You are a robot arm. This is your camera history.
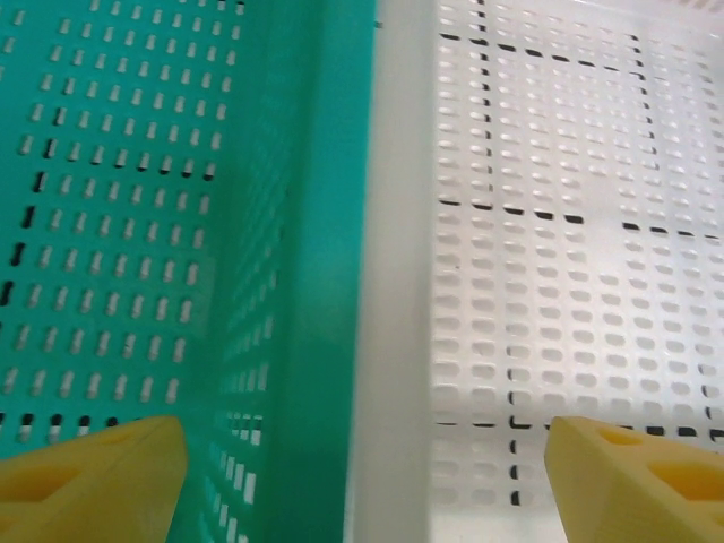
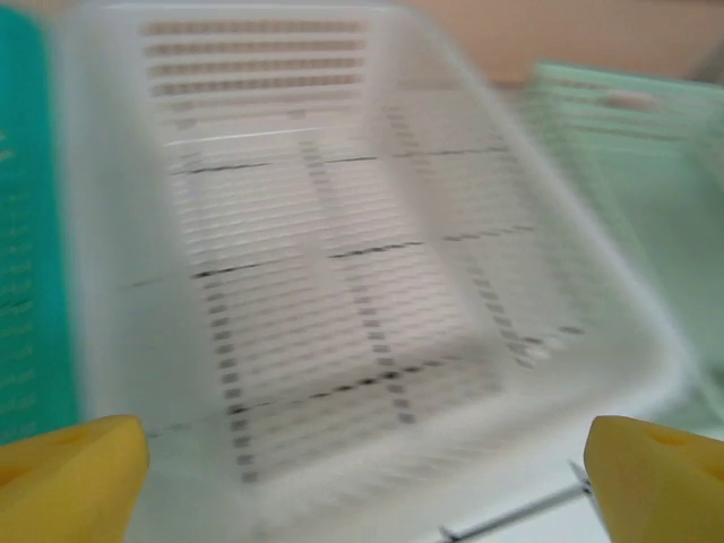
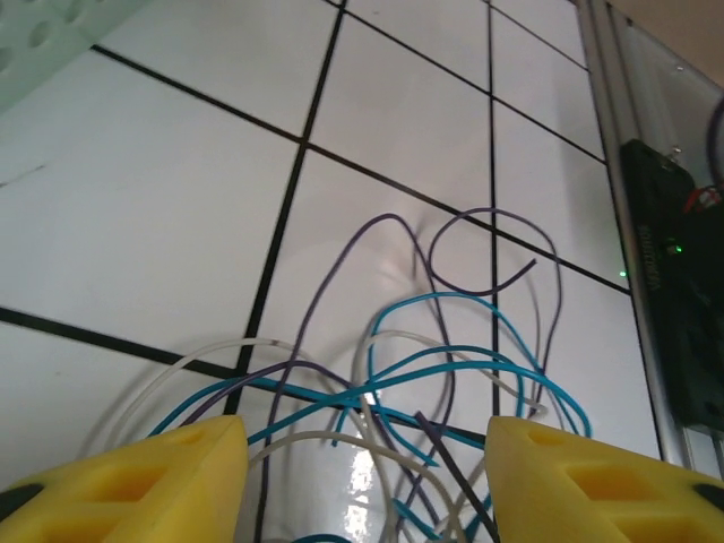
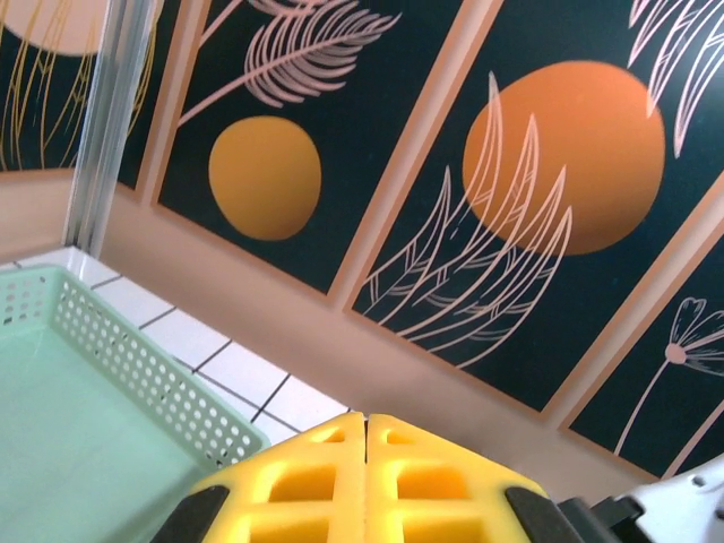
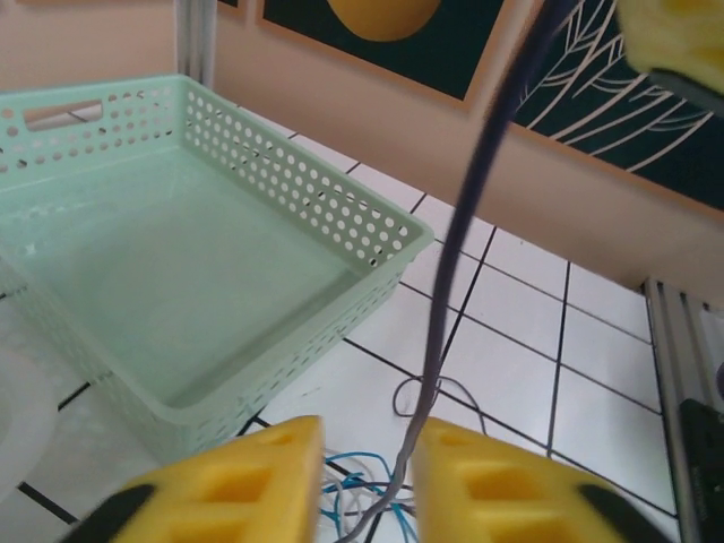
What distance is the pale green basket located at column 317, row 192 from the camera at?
42.6 cm

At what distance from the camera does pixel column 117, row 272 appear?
35.6 cm

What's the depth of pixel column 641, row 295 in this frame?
54.8 cm

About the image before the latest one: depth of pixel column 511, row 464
66.6 cm

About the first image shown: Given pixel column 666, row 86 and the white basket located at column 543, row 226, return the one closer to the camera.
The white basket located at column 543, row 226

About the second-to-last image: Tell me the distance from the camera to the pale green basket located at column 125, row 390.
48.8 cm

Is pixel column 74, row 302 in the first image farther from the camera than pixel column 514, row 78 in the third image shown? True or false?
False

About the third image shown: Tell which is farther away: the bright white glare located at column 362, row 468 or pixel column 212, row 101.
Pixel column 212, row 101

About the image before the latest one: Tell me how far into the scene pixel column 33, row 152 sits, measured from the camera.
59.7 cm

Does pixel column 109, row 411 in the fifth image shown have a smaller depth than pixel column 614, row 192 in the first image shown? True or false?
False

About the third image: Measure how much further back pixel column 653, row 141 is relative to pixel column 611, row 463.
27.8 cm

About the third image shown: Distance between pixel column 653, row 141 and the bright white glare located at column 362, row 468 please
35.1 cm

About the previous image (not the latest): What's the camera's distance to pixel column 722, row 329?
54.5 cm

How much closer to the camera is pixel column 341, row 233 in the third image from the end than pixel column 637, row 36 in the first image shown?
8.5 cm

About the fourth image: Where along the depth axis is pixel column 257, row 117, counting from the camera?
62.1 cm

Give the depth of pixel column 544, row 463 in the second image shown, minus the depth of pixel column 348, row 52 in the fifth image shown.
-42.7 cm

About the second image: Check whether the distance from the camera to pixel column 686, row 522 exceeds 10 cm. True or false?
False

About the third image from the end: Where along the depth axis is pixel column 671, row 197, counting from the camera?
30.2 cm

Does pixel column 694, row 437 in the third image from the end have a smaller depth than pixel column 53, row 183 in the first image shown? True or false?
False

